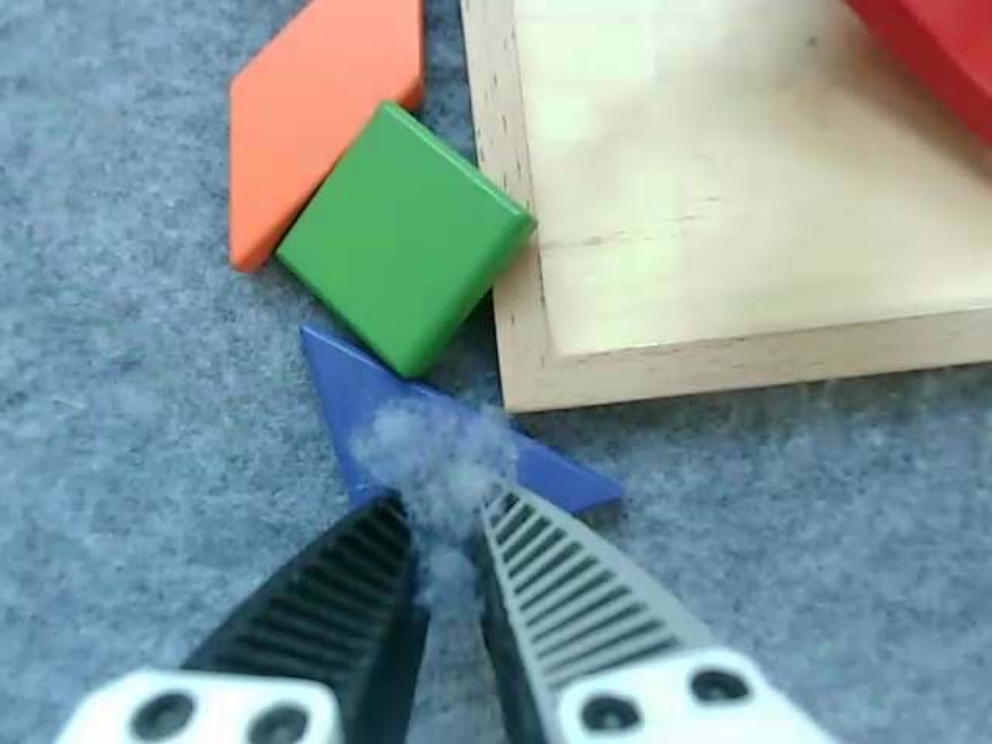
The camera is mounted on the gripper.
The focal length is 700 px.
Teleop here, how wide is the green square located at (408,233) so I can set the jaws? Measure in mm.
About 36 mm, judging by the image.
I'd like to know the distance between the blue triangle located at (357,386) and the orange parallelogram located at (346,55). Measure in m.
Roughly 0.060 m in a straight line.
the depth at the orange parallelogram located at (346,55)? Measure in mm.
The depth is 127 mm.
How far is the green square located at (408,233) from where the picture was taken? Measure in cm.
11.9 cm.
